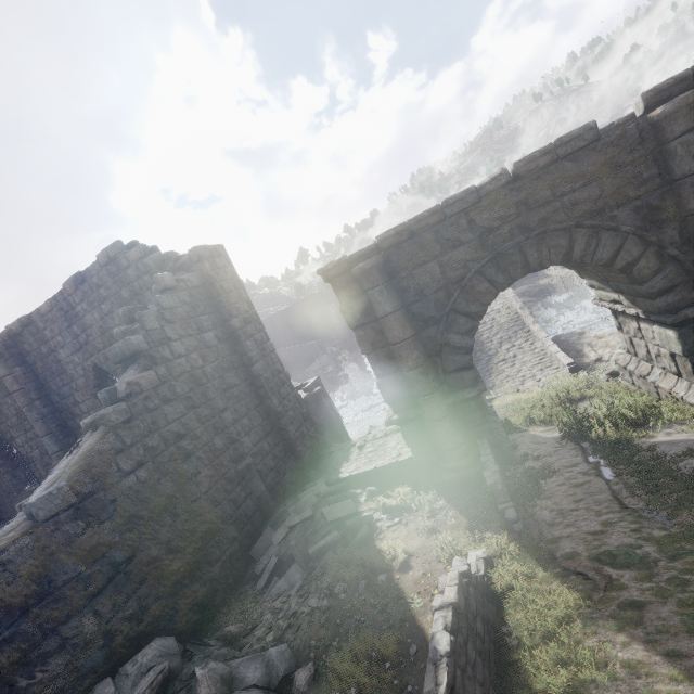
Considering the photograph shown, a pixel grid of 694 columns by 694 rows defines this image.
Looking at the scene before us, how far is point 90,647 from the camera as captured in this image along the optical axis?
488cm

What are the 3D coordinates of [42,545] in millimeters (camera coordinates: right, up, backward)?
(-4331, -2834, -4941)

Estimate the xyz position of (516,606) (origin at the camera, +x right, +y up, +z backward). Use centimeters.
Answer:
(191, -292, -391)

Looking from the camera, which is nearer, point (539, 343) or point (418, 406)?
point (418, 406)

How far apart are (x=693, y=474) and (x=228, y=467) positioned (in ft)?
27.8

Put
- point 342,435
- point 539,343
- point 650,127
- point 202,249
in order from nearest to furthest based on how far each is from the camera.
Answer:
point 650,127
point 202,249
point 342,435
point 539,343

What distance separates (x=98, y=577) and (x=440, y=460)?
260 inches

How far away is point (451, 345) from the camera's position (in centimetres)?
738

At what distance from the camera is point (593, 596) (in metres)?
3.74

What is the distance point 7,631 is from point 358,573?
4.74 m

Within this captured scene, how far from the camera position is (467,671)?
10.3 feet

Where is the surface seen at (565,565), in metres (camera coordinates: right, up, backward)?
(2.68, -2.68, -4.25)

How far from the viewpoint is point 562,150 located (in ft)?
20.1

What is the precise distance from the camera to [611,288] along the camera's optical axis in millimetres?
7758

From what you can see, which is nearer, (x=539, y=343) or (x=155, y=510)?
(x=155, y=510)

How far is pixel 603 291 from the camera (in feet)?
27.2

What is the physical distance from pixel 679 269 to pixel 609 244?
1253 millimetres

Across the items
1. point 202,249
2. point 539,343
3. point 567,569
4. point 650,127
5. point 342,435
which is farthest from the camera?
point 539,343

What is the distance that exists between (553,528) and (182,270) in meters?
10.2

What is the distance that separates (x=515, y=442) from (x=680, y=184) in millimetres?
5790

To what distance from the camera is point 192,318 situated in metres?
8.97

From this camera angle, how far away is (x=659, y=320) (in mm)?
6473

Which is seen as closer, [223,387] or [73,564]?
[73,564]
